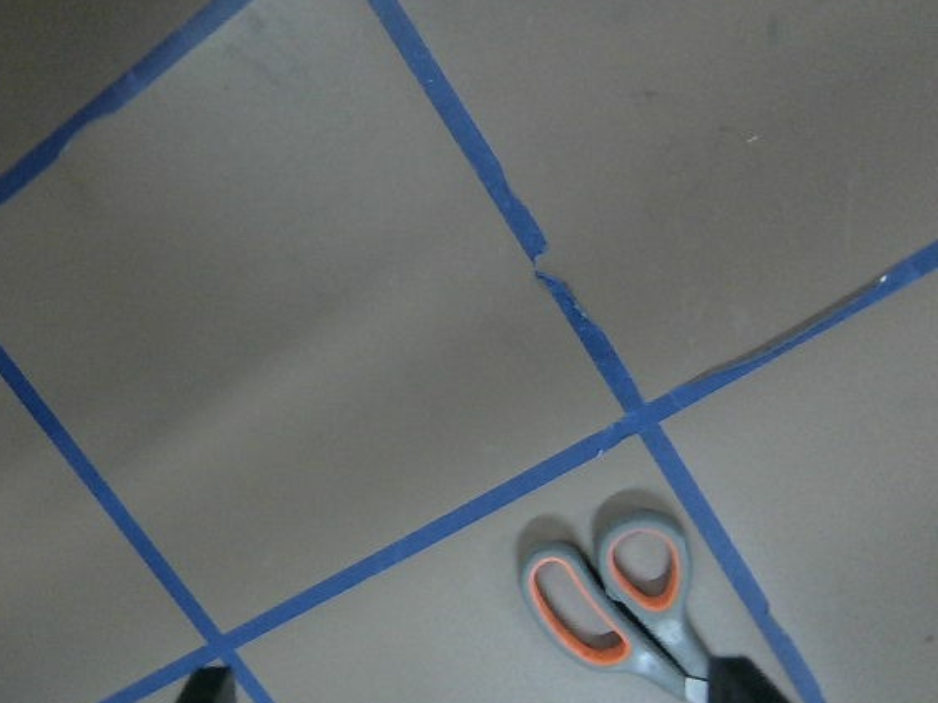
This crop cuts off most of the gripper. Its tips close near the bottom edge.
sideways alignment to the scissors:
9.7 cm to the right.
tool tip to the scissors along axis:
19.1 cm.
